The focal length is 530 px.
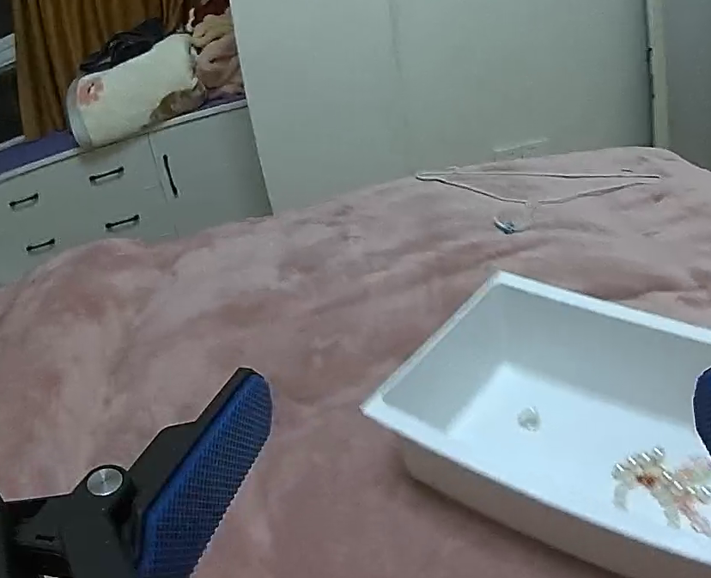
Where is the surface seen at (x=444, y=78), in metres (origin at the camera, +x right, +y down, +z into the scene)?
(0.223, -0.558, 1.312)

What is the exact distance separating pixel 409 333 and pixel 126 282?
431 mm

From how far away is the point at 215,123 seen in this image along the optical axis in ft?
5.010

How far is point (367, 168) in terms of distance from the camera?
1368 millimetres

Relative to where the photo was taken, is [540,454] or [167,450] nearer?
[167,450]

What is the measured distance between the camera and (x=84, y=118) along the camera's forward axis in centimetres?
142.7

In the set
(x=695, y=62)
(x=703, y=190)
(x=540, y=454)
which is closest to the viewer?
(x=540, y=454)

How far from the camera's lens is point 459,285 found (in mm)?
592

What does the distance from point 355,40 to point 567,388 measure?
1.039 m

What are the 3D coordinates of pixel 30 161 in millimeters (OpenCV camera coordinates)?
(-1164, -382, 1553)

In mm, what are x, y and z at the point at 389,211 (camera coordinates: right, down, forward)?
(49, -114, 774)

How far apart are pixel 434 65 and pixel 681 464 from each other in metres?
1.196

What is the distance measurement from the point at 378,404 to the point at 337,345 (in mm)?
199

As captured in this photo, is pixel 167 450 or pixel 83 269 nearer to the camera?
pixel 167 450

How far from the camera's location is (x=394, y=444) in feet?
1.446

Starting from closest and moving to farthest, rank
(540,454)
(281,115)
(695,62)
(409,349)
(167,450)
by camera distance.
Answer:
(167,450), (540,454), (409,349), (281,115), (695,62)

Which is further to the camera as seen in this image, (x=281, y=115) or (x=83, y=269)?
(x=281, y=115)

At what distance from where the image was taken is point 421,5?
119.9 centimetres

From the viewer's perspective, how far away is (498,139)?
1428 mm

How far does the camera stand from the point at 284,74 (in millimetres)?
1205

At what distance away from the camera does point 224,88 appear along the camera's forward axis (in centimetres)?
154.5

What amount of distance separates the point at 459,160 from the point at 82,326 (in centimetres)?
113.2

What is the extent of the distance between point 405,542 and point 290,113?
1.108 metres
